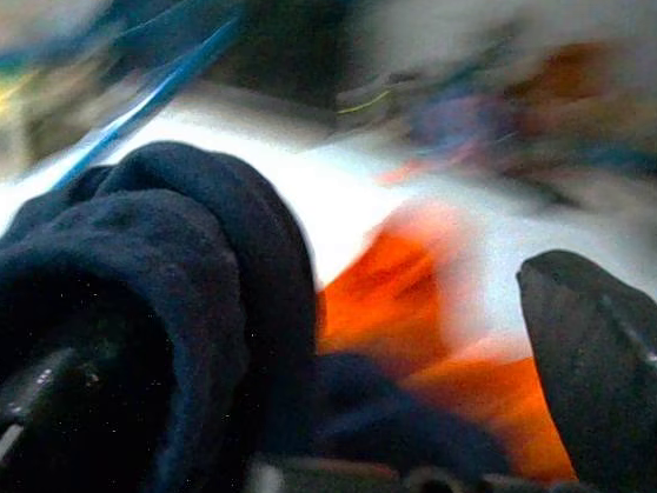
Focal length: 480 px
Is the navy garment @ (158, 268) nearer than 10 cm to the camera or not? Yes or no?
yes
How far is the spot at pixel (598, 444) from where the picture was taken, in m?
about 0.073 m
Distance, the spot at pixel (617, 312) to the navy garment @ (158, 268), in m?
about 0.066 m
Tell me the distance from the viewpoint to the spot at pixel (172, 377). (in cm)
about 6.4 cm
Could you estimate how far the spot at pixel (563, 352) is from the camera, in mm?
about 84 mm
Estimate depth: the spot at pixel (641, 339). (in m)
about 0.066 m
